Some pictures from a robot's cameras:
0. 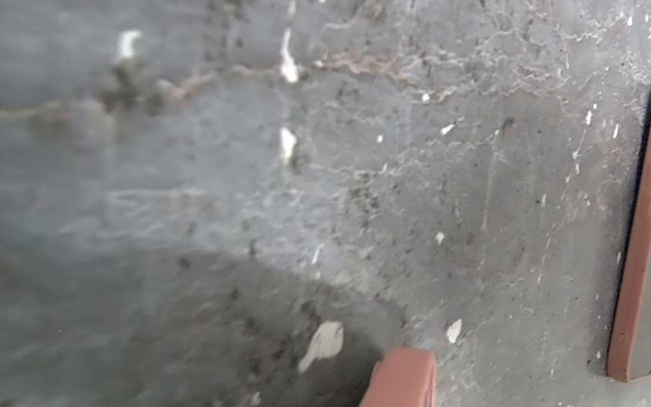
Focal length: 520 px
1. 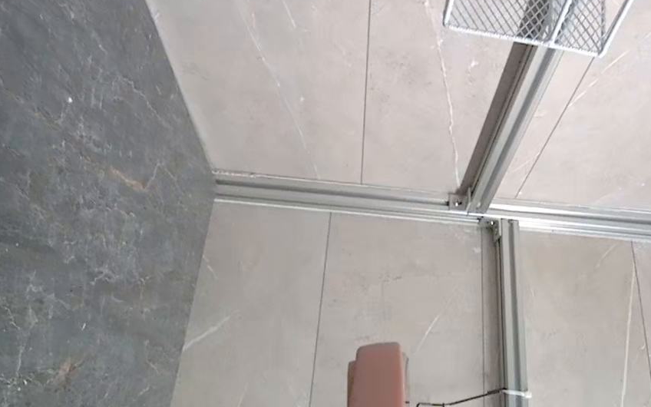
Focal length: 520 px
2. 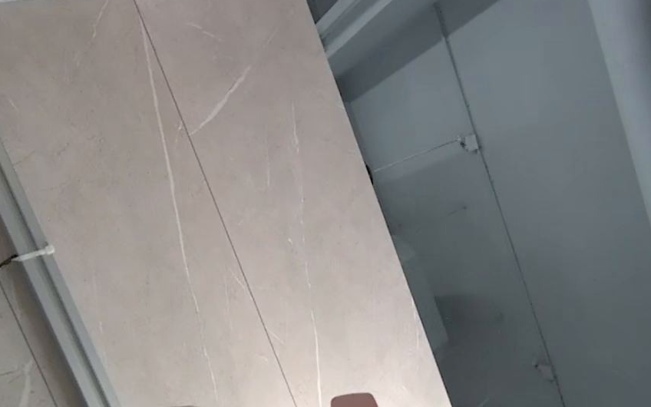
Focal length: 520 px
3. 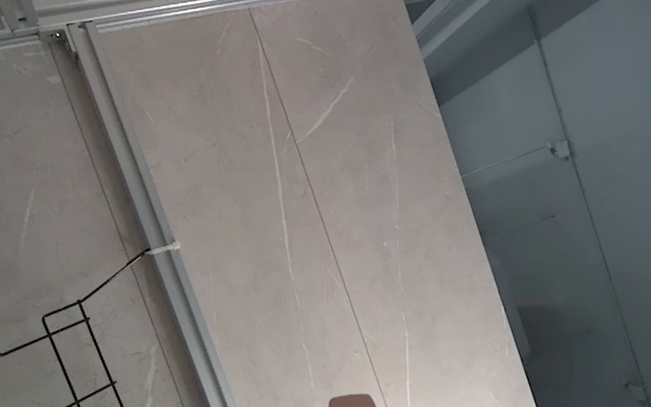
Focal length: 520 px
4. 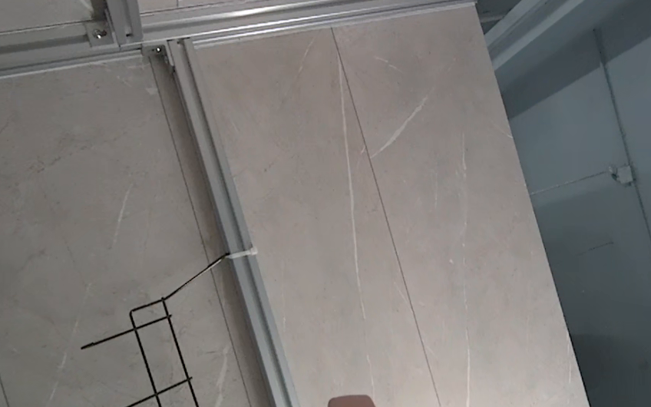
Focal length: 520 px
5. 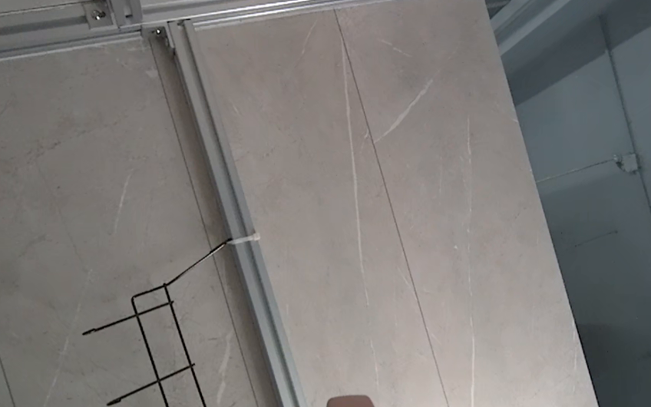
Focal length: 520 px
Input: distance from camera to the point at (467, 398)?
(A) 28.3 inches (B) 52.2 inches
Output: A
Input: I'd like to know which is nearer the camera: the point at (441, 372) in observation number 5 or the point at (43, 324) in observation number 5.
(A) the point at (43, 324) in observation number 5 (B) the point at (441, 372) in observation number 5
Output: A
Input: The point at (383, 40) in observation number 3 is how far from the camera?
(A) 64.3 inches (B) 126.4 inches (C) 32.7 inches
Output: C
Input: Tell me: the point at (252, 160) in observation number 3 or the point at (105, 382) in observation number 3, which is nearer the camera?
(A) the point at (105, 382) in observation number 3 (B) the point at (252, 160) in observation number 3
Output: A
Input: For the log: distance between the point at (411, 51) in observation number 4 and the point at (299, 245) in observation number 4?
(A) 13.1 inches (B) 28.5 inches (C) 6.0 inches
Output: A
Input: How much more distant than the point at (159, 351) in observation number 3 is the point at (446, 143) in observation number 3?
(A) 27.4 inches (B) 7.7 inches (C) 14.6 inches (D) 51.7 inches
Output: B
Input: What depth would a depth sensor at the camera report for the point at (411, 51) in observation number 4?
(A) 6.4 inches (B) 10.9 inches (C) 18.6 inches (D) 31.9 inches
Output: D
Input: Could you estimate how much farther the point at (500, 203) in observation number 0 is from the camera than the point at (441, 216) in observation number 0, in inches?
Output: 0.9 inches
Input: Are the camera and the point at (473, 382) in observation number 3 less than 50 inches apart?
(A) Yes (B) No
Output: A
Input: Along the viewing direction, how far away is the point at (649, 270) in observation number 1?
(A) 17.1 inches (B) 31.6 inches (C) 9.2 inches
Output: B
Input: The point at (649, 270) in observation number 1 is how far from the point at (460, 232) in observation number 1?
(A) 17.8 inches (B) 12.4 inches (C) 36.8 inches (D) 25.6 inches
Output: B
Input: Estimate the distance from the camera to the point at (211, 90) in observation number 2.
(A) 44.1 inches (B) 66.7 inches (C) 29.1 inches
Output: C
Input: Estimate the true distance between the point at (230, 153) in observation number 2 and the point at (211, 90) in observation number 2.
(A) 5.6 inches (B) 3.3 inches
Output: B
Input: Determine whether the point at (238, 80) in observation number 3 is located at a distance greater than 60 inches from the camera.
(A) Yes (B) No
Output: B
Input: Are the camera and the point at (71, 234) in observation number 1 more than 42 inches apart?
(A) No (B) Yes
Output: A
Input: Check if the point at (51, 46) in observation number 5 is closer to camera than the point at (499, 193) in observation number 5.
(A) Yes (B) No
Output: A
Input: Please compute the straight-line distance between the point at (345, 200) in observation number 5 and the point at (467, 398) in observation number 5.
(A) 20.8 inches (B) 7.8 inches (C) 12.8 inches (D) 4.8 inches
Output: C
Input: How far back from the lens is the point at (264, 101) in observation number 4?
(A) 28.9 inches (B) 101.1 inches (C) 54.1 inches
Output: A
